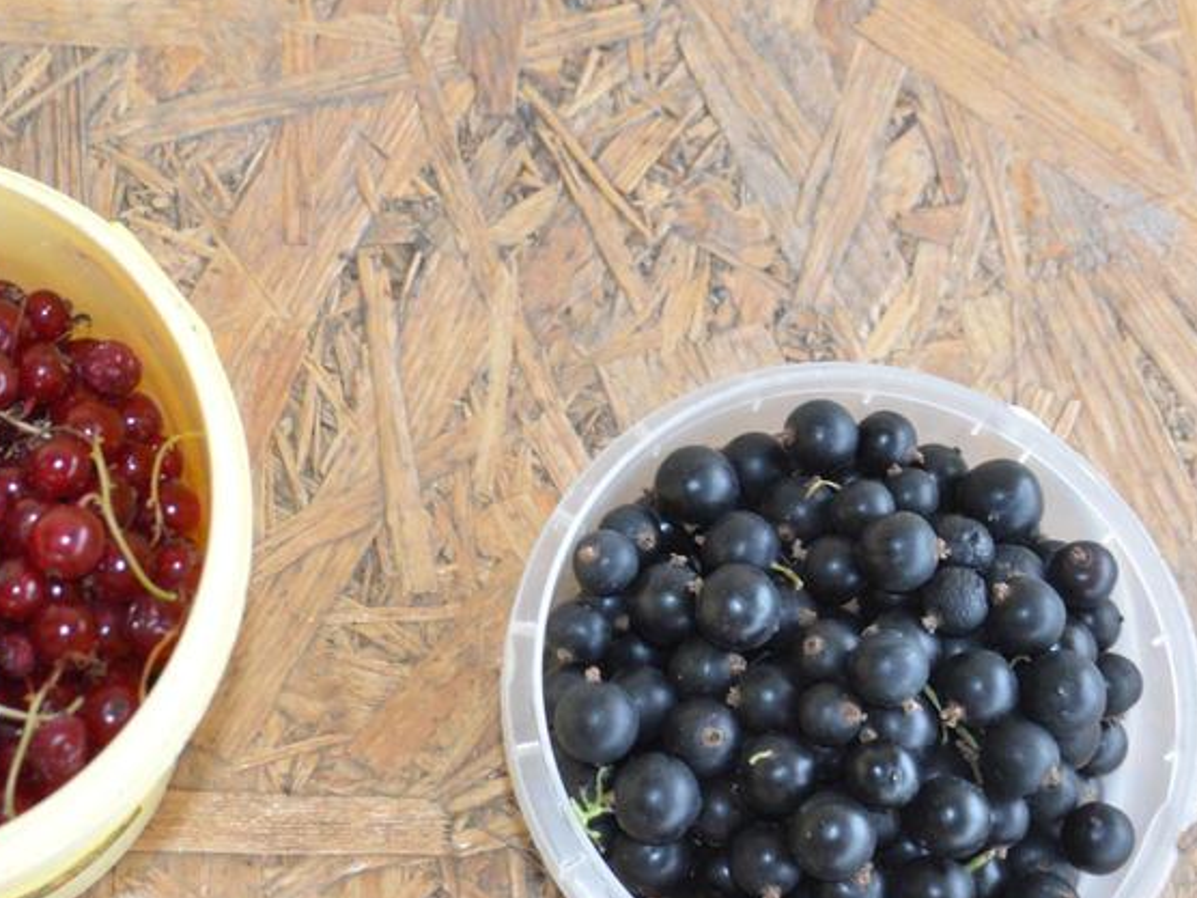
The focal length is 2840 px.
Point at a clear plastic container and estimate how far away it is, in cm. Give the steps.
Location: (1133, 787)
Opposite edges: (517, 793), (1195, 649)
Size in the image = sqrt((1195 - 517)^2 + (793 - 649)^2) = 693 px
Physical size ≈ 11.3 cm
Distance from the camera = focal length * physical size / size in the image = 2840 * 11.3 / 693 = 46.3 cm
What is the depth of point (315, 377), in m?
0.50
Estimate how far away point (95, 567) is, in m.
0.44
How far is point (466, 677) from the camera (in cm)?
48.5
